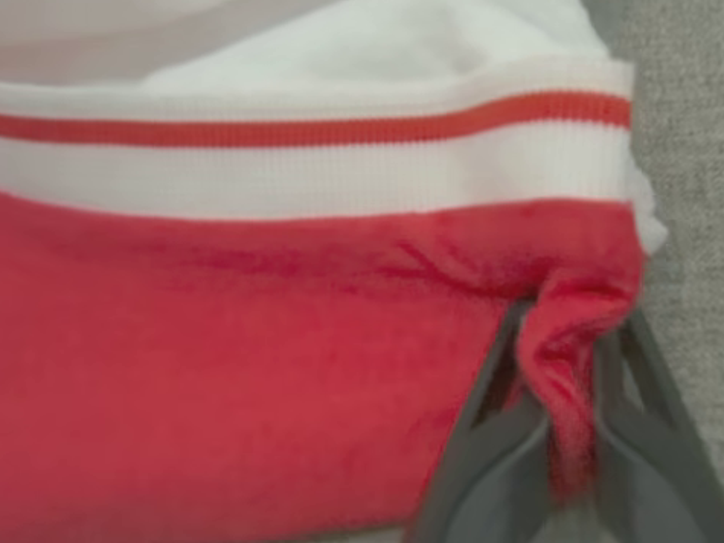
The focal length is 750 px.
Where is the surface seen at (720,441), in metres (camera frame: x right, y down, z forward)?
(0.046, 0.022, 0.091)

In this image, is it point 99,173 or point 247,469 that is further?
point 99,173

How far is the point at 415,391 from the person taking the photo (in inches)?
4.06

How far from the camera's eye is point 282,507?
0.105 metres

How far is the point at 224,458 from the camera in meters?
0.109

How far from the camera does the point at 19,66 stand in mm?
137

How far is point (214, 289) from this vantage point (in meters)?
0.123

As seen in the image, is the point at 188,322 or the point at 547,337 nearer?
the point at 547,337

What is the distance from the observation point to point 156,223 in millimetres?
125

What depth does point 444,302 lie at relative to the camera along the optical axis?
108 mm

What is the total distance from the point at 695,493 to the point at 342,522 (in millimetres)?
51

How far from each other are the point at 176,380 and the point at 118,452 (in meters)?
0.012

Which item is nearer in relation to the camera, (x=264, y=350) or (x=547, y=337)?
(x=547, y=337)

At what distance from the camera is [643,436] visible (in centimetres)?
7.2

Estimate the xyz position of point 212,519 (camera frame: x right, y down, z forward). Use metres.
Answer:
(-0.019, 0.033, 0.108)

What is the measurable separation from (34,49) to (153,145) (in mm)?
30

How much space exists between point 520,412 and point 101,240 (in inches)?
3.06

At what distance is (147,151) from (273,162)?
21 millimetres

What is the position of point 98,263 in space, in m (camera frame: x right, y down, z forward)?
(-0.040, -0.002, 0.131)

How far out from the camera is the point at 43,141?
13.1 cm

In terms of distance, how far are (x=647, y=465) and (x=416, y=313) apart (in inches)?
1.82
